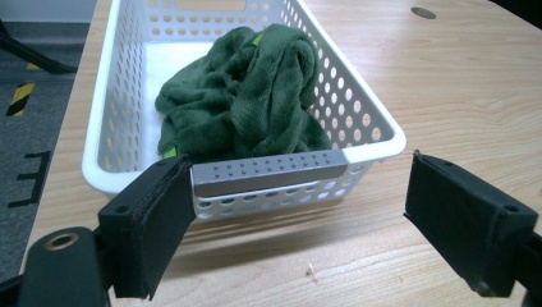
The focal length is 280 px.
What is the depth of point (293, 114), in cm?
17.3
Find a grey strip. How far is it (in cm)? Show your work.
Location: (269, 173)
Endpoints: (269, 156), (272, 186)
Span in the image = √((272 − 269)² + (186 − 156)²) = 30 px
True span ≈ 1.6 cm
Distance = focal length × true span ÷ span in the image = 280 × 1.6 ÷ 30 = 14.9 cm
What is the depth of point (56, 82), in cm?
111.4
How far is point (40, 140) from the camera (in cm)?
93.7
